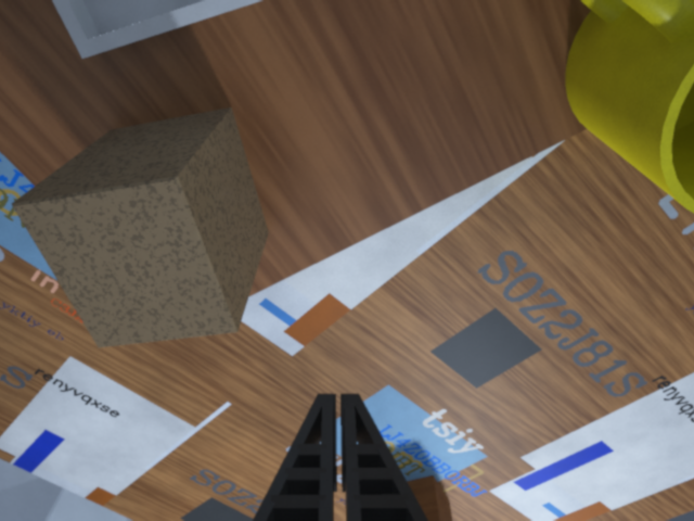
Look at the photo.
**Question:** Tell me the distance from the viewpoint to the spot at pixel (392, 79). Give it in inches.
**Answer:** ~8.1 in

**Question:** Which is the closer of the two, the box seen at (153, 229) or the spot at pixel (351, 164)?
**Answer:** The box seen at (153, 229)

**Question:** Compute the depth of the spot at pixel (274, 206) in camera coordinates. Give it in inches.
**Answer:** ~9.4 in

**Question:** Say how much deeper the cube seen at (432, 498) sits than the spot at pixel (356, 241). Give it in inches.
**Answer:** ~3.8 in

